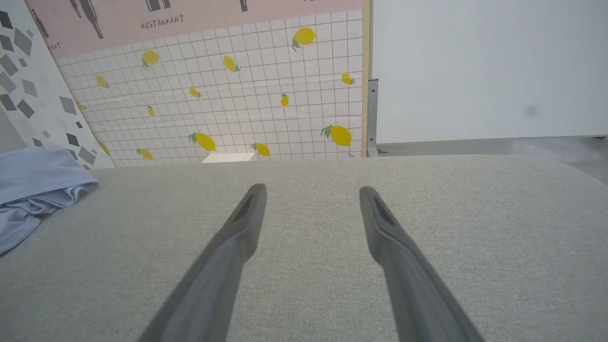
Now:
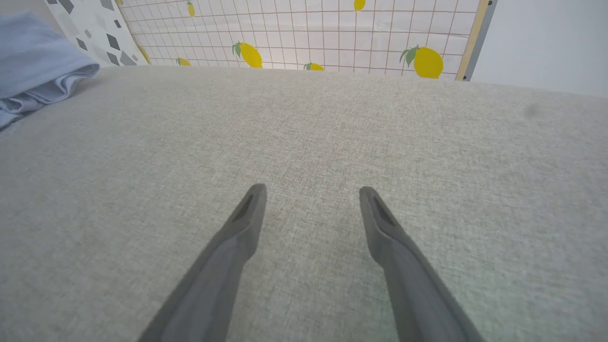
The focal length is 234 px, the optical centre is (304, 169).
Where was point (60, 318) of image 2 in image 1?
[143, 303]
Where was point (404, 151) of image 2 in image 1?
[295, 205]
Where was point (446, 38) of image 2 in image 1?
[348, 118]
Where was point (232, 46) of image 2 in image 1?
[189, 136]
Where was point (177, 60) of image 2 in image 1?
[137, 150]
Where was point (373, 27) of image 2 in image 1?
[297, 116]
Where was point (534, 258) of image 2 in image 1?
[334, 237]
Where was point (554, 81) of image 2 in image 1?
[431, 134]
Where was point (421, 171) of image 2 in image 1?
[300, 213]
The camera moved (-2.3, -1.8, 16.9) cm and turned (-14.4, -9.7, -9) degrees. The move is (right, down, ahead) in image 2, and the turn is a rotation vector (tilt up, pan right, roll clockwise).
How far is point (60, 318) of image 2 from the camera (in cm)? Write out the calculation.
Match in image 1: (143, 303)
Lens distortion: too large to triangulate
Depth by eye ≈ 9.2 cm
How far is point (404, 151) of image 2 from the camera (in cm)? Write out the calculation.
Match in image 1: (295, 205)
Lens distortion: small
With the camera's turn undone = (295, 205) rotated by (14.4, 9.7, 9) degrees = (334, 147)
Parallax in x = 334 − 404 = -70 px
Pixels from centre = 334 − 304 = 30 px
Depth = (focal length × move right − pixels from centre × move ahead) ÷ parallax = (234 × (-2.3) − 30 × 16.9) ÷ (-70) = (-538.2 − 507) ÷ (-70) = -1045.2 ÷ (-70) = 14.9 cm
